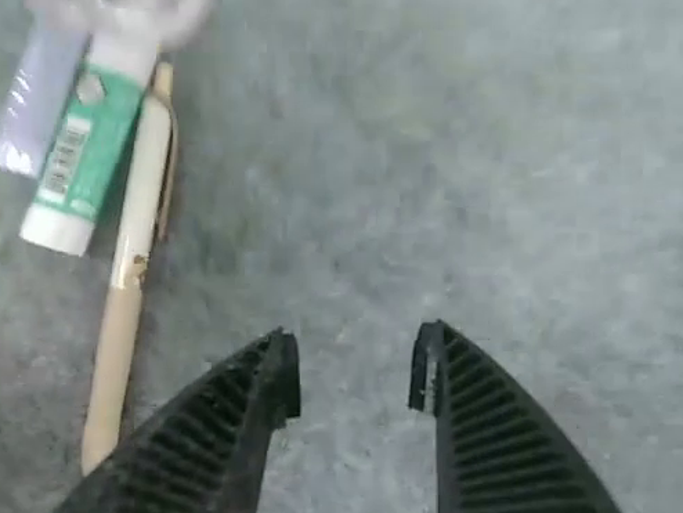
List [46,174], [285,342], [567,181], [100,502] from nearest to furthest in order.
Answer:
[100,502] < [285,342] < [46,174] < [567,181]

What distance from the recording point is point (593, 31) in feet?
0.771

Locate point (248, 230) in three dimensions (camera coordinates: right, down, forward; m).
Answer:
(-0.032, -0.009, 0.218)

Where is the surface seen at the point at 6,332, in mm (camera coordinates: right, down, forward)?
(-110, 25, 208)

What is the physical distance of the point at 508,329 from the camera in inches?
8.90

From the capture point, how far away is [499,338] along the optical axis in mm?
226

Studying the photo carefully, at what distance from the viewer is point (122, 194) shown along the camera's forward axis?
0.214 metres

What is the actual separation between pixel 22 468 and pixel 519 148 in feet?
0.665

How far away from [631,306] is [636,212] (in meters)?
0.035

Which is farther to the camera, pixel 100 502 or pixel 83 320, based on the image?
pixel 83 320

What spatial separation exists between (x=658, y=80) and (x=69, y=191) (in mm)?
212

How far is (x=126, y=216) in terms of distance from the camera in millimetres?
203

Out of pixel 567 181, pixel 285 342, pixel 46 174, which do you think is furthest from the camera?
pixel 567 181

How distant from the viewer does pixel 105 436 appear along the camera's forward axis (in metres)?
0.209

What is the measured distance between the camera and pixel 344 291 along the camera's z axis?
221 millimetres

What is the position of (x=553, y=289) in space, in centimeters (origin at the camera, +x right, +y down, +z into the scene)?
(7.7, 1.2, 22.8)

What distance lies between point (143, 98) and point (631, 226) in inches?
7.01

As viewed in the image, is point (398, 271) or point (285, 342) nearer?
point (285, 342)

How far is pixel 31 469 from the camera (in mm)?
208

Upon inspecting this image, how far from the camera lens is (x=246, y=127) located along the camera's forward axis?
0.220 m

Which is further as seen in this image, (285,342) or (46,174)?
(46,174)

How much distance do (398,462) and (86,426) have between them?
0.106m

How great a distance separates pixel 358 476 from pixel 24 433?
112 millimetres
